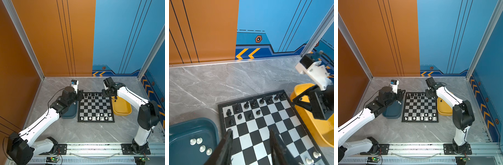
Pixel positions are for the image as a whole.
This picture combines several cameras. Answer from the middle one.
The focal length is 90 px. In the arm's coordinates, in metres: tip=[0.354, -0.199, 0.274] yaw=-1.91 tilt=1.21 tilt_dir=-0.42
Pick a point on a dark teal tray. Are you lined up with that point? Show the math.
Dark teal tray: pixel (169, 133)
Spot straight below the gripper: (232, 158)
Error right in the image ≈ -0.179 m
Error up in the image ≈ 0.047 m
Image right, in the arm's axes = (cos(yaw), sin(yaw)) = (cos(-1.91), sin(-1.91)) = (-0.333, -0.943)
Image up, in the arm's axes = (-sin(yaw), cos(yaw)) = (0.943, -0.333)
Move = error right × image right + error up × image up = -0.179 × (-0.333, -0.943) + 0.047 × (0.943, -0.333) = (0.104, 0.153) m
Goal = tip + move = (0.354, -0.199) + (0.104, 0.153) = (0.458, -0.046) m
Length of the move = √(0.104² + 0.153²) = 0.185 m
Lined up (within 0.02 m)? 0.185 ≥ 0.02, so no
